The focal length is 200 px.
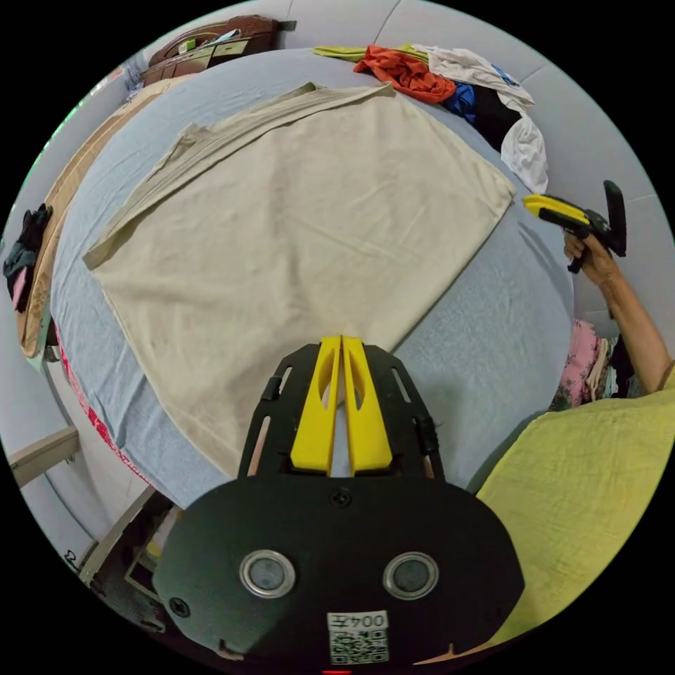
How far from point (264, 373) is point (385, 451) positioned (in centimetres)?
15.1

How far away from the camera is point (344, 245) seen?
200 mm

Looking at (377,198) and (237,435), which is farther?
(377,198)

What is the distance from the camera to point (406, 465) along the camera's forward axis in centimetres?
5.8

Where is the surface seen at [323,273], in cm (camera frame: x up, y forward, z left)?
(7.3, 19.6, 1.7)

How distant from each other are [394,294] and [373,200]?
124mm

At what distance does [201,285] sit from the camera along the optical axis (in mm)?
169

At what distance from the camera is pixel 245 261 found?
0.179 meters

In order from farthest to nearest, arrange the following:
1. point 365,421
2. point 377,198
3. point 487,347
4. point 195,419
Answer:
point 487,347 → point 377,198 → point 195,419 → point 365,421

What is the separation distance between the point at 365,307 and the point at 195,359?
0.184m

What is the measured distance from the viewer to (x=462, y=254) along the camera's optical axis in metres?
0.232

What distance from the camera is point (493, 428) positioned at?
0.249m

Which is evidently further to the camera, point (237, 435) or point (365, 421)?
point (237, 435)

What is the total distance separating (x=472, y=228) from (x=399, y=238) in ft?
0.495

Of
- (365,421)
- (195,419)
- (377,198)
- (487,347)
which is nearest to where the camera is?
(365,421)

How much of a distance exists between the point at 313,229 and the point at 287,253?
0.040 m

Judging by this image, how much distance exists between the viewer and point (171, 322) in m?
0.161

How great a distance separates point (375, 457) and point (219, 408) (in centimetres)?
17.9

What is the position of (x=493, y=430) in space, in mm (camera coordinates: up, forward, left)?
(-141, 248, -250)

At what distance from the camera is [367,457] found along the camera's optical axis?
0.204 ft

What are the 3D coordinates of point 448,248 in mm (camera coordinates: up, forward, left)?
(130, 227, -146)

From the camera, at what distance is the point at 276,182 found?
0.182 metres

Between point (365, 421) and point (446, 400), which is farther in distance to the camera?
point (446, 400)
